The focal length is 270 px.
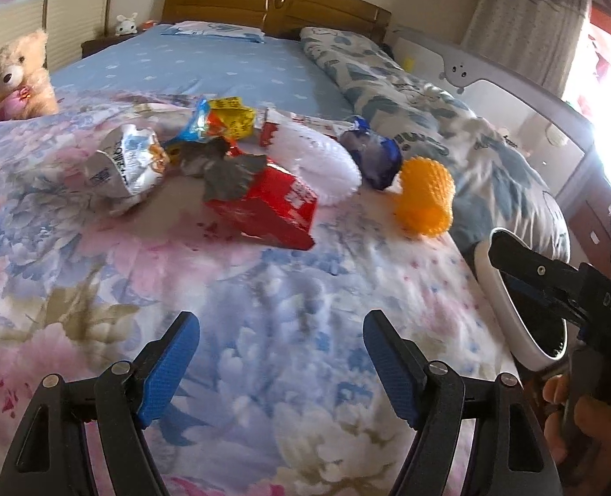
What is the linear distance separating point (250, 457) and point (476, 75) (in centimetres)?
153.7

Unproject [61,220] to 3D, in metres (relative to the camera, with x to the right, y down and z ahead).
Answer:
(-0.192, -0.021, 0.148)

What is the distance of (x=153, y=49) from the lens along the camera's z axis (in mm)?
827

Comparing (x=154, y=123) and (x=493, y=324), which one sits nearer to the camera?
(x=493, y=324)

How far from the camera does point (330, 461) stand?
0.11m

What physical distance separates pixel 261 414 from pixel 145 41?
1.63 meters

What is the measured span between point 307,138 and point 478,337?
223 mm

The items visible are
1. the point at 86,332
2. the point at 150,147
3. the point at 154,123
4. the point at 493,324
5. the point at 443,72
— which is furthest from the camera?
the point at 443,72

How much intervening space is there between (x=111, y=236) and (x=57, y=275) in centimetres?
5.1

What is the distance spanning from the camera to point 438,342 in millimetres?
181

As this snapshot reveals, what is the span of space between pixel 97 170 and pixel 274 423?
20.2 cm

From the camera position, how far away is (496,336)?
7.94 inches

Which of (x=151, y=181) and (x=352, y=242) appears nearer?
(x=151, y=181)

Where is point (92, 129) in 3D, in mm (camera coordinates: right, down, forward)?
(-259, -147, 232)

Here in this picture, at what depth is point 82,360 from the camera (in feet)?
0.33

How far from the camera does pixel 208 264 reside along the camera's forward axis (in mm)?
170

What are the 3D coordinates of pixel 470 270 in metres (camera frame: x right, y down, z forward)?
(0.181, 0.025, 0.256)

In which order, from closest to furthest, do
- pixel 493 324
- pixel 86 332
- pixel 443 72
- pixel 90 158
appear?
pixel 86 332 < pixel 90 158 < pixel 493 324 < pixel 443 72

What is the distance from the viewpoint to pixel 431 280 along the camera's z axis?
22.3cm

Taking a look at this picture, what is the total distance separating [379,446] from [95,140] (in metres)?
0.38

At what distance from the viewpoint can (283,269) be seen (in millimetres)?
185

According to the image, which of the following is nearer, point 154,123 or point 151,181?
point 151,181

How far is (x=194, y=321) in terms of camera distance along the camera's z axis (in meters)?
0.11
